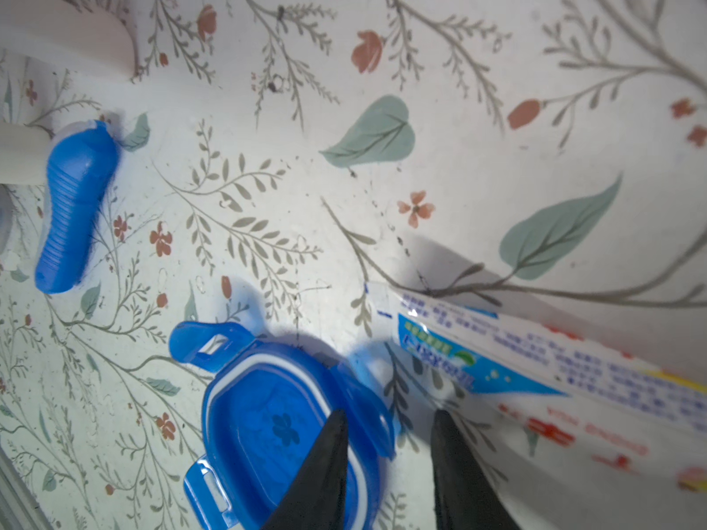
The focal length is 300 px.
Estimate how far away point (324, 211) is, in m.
0.108
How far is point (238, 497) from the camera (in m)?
0.128
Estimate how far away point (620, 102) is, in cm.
7.2
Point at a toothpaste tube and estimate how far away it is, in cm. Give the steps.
Position in the image: (600, 402)
Edge pixels: (573, 450), (611, 349)
Size in pixels = √((611 − 573)² + (450 − 349)²) = 108 px
True size ≈ 2.4 cm
Distance = focal length × true size / size in pixels = 300 × 2.4 / 108 = 6.7 cm
